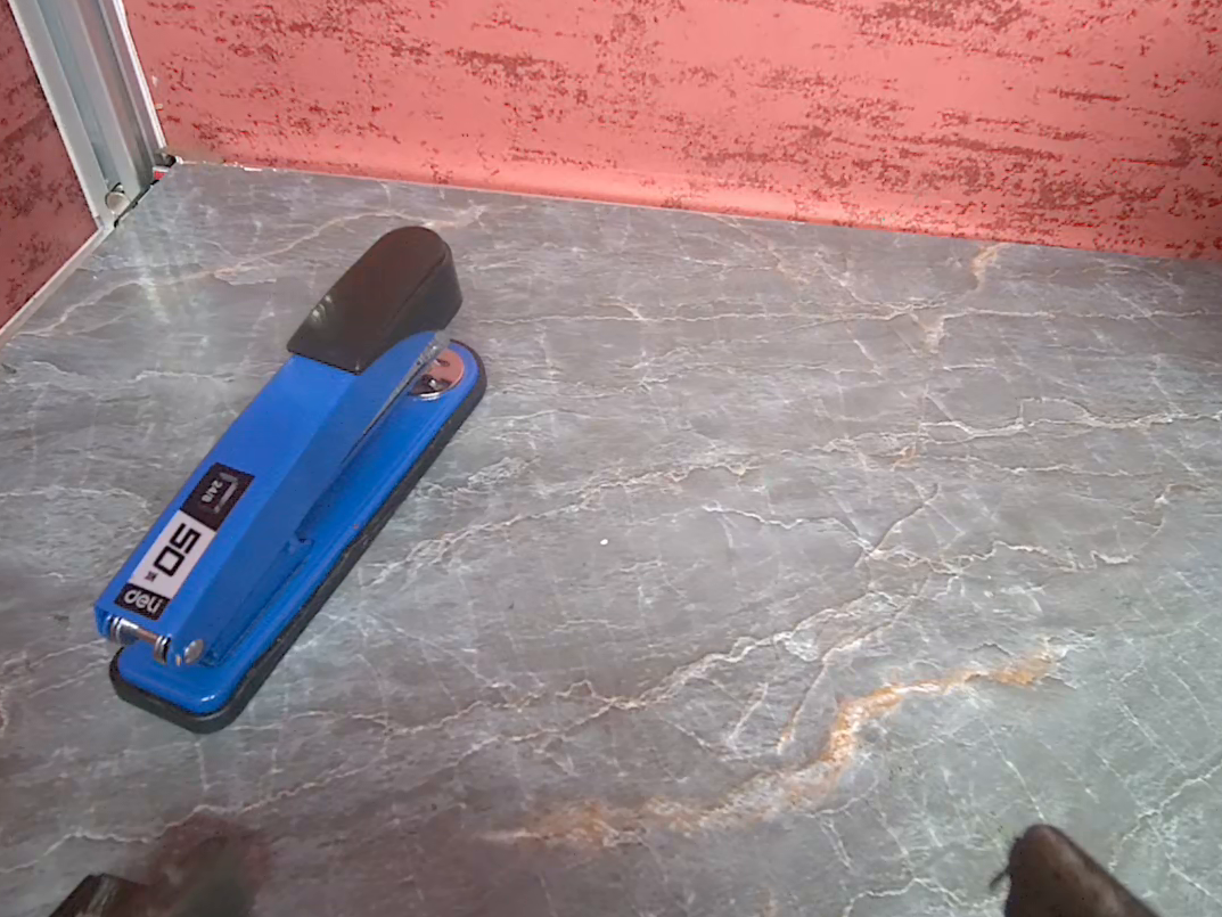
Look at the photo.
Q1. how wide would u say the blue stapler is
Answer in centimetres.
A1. 5.3

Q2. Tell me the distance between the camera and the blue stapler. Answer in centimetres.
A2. 21.6

